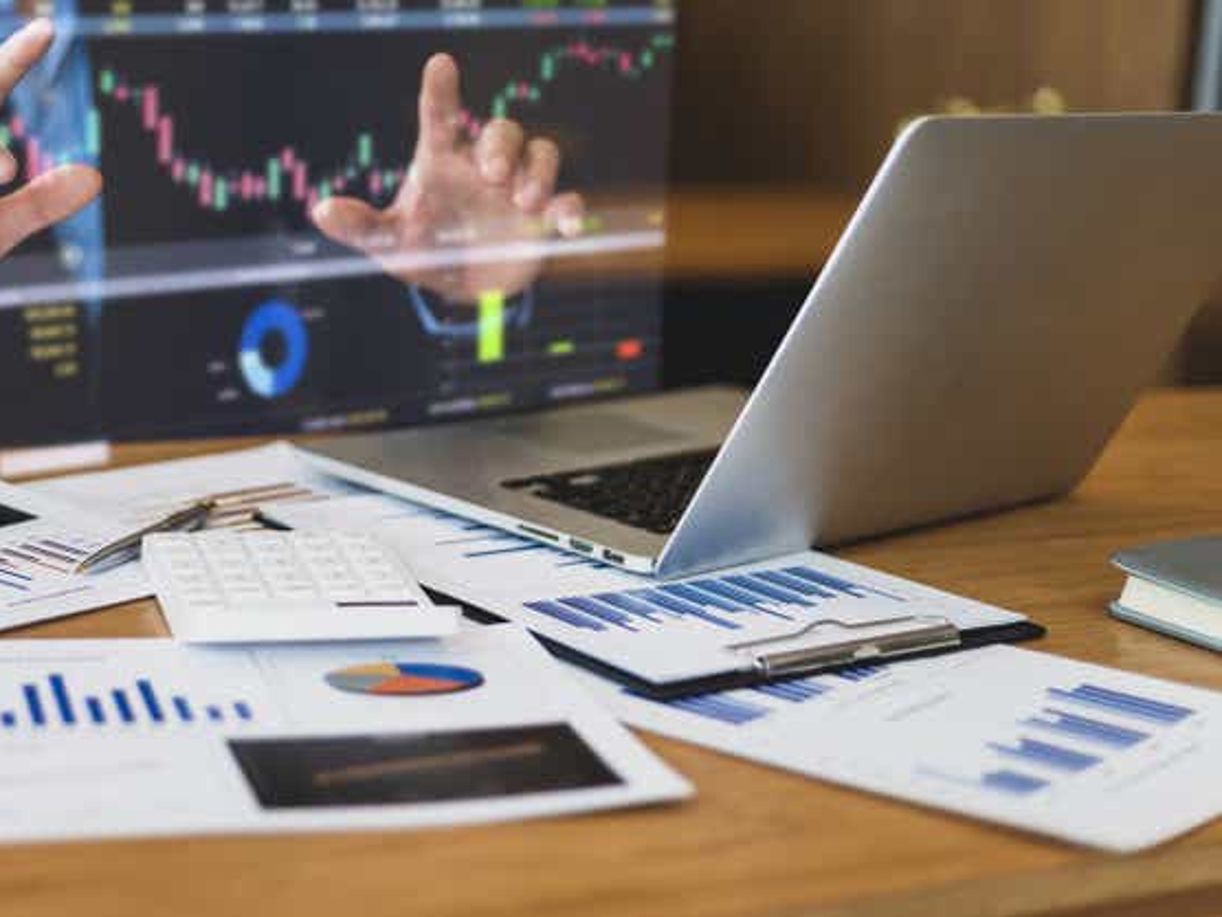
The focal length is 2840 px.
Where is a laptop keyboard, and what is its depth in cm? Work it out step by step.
Location: (627, 489)
Endpoints: (504, 487), (700, 484)
Span in the image = sqrt((700 - 504)**2 + (487 - 484)**2) = 196 px
Physical span ~ 8.9 cm
Depth = focal length * physical span / span in the image = 2840 * 8.9 / 196 = 129.0 cm
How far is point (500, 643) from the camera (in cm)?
108.2
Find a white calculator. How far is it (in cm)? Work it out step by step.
Location: (289, 588)
Endpoints: (148, 575), (460, 610)
Span in the image = sqrt((460 - 148)**2 + (610 - 575)**2) = 314 px
Physical span ~ 12.1 cm
Depth = focal length * physical span / span in the image = 2840 * 12.1 / 314 = 109.4 cm
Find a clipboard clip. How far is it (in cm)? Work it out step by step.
Location: (847, 643)
Endpoints: (726, 647), (957, 630)
Span in the image = sqrt((957 - 726)**2 + (647 - 630)**2) = 232 px
Physical span ~ 8.8 cm
Depth = focal length * physical span / span in the image = 2840 * 8.8 / 232 = 107.7 cm
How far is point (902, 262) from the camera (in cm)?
110.6
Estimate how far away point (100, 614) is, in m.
1.122
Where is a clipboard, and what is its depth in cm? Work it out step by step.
Location: (796, 649)
Endpoints: (436, 597), (1042, 636)
Span in the image = sqrt((1042 - 436)**2 + (636 - 597)**2) = 607 px
Physical span ~ 23.0 cm
Depth = focal length * physical span / span in the image = 2840 * 23.0 / 607 = 107.6 cm
